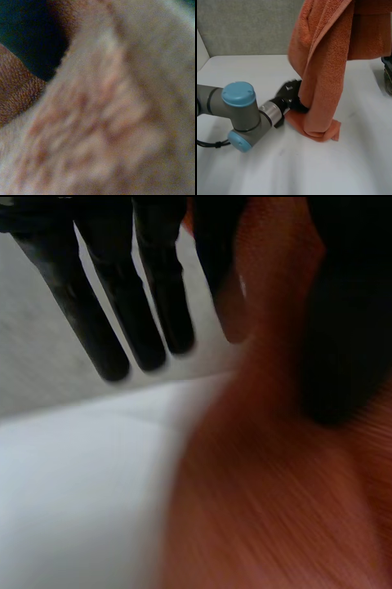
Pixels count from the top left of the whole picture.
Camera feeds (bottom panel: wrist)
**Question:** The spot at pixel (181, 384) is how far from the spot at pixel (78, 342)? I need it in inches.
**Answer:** approx 8.8 inches

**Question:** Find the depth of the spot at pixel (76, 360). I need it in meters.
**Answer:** 0.614 meters.

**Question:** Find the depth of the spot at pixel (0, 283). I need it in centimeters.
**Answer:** Maybe 52.2 centimeters.

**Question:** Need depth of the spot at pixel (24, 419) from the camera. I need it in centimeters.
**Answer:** It's 51.6 centimeters away.

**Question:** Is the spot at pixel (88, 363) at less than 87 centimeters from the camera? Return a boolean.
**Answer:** True

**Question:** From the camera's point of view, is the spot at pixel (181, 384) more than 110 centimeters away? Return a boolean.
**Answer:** False

